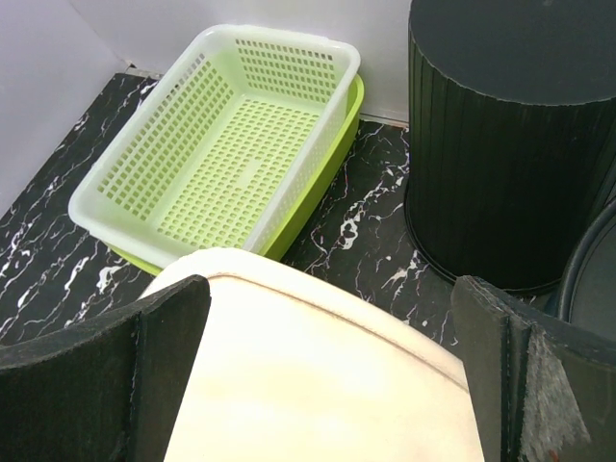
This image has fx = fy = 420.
The real width of the basket seen at (194, 185) is roughly 35.2 cm.
Weighing the ribbed black bin seen at (546, 77) against the basket seen at (194, 185) for camera distance, the nearer is the ribbed black bin.
